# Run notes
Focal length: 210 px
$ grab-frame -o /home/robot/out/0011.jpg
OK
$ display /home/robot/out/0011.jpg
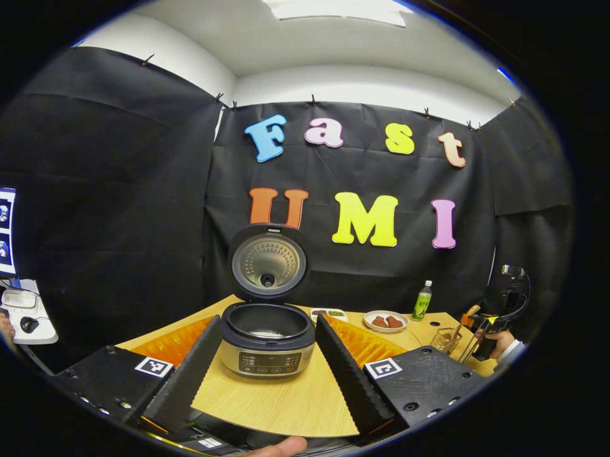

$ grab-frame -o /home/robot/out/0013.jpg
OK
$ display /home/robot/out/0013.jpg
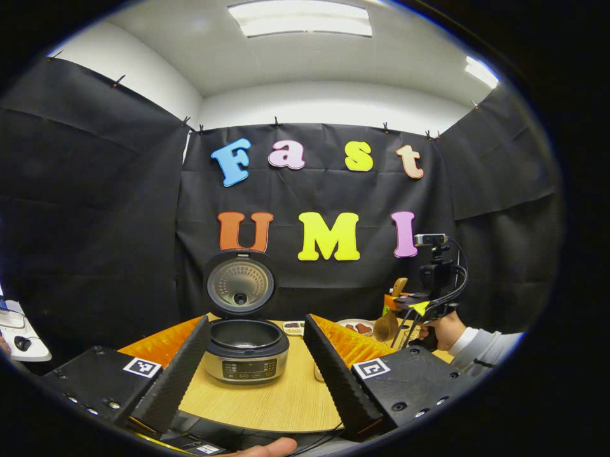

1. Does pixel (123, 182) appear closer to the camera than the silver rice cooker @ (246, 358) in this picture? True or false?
false
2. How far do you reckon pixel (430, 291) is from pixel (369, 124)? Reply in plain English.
Estimated: 1.429 metres.
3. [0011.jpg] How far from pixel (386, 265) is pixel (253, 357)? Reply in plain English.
Somewhere around 0.850 metres.
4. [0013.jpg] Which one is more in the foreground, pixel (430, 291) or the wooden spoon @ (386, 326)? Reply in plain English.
It's pixel (430, 291).
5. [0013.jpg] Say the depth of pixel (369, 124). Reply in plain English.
I'd say 1.288 metres.
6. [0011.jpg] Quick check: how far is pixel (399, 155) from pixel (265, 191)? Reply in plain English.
It's about 0.809 metres.
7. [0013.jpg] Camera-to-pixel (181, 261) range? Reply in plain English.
Maybe 0.999 metres.
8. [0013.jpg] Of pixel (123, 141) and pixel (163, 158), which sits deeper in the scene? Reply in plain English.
Pixel (163, 158) is the farther one.
